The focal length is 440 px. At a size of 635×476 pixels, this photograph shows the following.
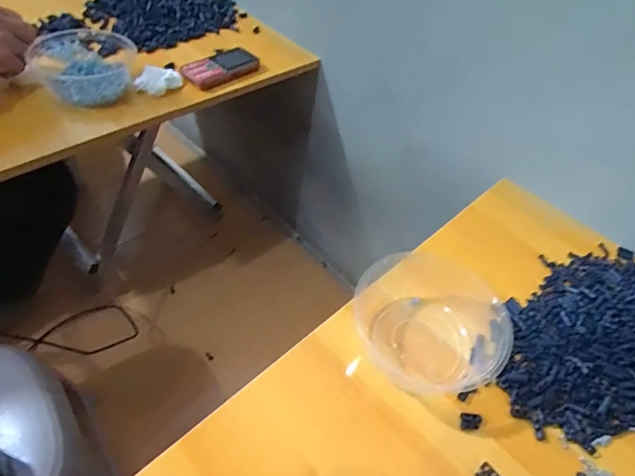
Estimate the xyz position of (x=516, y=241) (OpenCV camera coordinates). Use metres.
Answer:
(0.248, 0.004, 0.539)

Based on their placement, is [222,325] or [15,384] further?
[222,325]

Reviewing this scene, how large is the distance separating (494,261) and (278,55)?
1.680ft

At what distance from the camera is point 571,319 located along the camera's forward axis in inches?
17.95

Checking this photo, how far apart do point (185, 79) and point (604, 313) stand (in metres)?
0.66

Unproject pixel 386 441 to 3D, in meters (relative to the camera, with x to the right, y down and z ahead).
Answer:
(0.059, 0.173, 0.372)

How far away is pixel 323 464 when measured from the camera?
351 mm

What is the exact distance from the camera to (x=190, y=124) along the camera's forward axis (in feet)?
4.58

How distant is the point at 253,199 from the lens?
1158mm

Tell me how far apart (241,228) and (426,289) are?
755 millimetres

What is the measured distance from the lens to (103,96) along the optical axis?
0.63m

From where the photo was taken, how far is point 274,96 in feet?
3.34

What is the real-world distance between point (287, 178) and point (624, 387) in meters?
0.86

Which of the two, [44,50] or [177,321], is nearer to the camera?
[44,50]

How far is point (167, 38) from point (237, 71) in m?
0.17

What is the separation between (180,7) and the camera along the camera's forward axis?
32.85 inches

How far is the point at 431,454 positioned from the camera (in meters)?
0.37

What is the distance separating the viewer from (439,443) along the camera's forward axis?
1.226ft

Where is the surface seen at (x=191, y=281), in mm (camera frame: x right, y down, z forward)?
(-296, 103, 1040)

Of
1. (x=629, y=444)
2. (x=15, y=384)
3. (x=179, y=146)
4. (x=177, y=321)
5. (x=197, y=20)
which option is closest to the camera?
(x=629, y=444)

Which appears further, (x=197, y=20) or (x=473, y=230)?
(x=197, y=20)

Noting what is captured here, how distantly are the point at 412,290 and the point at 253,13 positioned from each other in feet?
2.20

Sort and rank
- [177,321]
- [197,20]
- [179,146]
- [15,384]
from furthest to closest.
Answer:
[179,146], [177,321], [197,20], [15,384]
